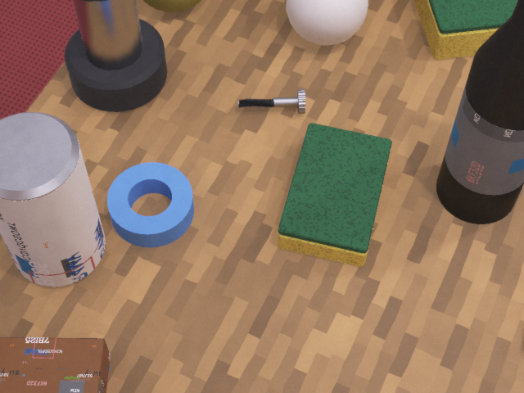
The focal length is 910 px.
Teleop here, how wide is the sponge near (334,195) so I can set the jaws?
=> Close to 6.4 cm.
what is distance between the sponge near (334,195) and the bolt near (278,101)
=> Close to 10.4 cm.
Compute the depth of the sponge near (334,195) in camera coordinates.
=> 65.0 cm from the camera.
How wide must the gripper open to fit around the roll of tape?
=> The roll of tape: about 6.0 cm.
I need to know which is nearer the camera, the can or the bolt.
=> It looks like the can is nearer.
